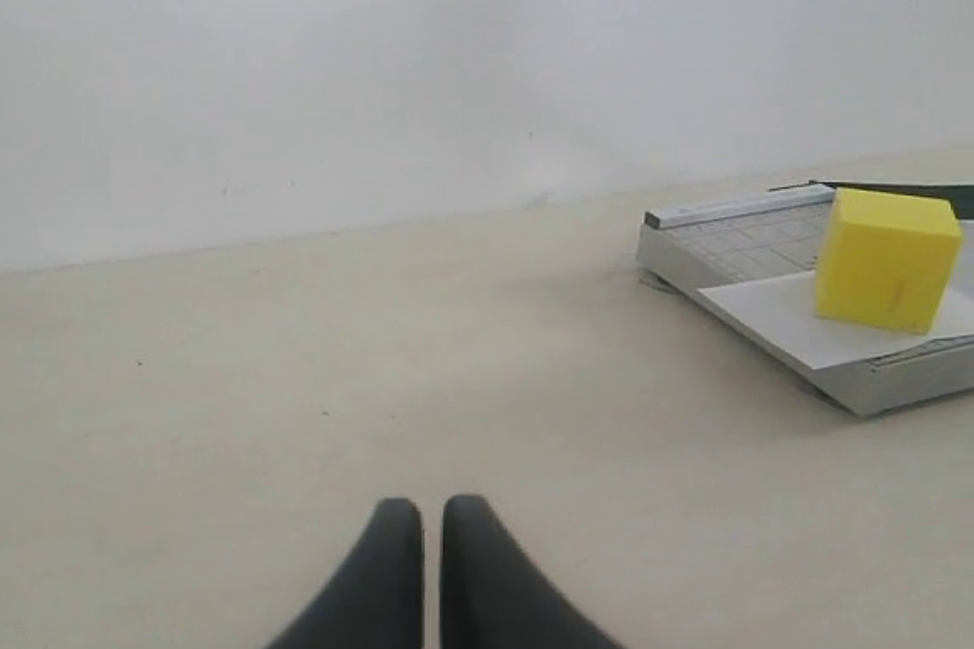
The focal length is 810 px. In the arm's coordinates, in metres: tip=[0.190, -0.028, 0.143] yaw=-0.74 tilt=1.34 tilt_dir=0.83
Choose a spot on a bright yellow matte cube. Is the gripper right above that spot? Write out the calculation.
Bright yellow matte cube: pixel (890, 252)
Spot straight below the gripper: below the image
Error right in the image ≈ 0.266 m
Error up in the image ≈ 0.329 m
Image right, in the arm's axes = (cos(yaw), sin(yaw)) = (cos(-0.74), sin(-0.74)) = (0.738, -0.674)
Image up, in the arm's axes = (-sin(yaw), cos(yaw)) = (0.674, 0.738)
Move = error right × image right + error up × image up = 0.266 × (0.738, -0.674) + 0.329 × (0.674, 0.738) = (0.418, 0.064) m
Goal = tip + move = (0.190, -0.028) + (0.418, 0.064) = (0.608, 0.036) m
Distance to move = √(0.418² + 0.064²) = 0.423 m
Lined up (within 0.02 m)? 0.423 ≥ 0.02, so no
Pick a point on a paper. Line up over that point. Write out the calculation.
Paper: pixel (774, 307)
Spot straight below the gripper: below the image
Error right in the image ≈ 0.223 m
Error up in the image ≈ 0.349 m
Image right, in the arm's axes = (cos(yaw), sin(yaw)) = (cos(-0.74), sin(-0.74)) = (0.738, -0.674)
Image up, in the arm's axes = (-sin(yaw), cos(yaw)) = (0.674, 0.738)
Move = error right × image right + error up × image up = 0.223 × (0.738, -0.674) + 0.349 × (0.674, 0.738) = (0.400, 0.107) m
Goal = tip + move = (0.190, -0.028) + (0.400, 0.107) = (0.590, 0.079) m
Distance to move = √(0.400² + 0.107²) = 0.414 m
Lined up already (within 0.02 m)? 0.414 ≥ 0.02, so no
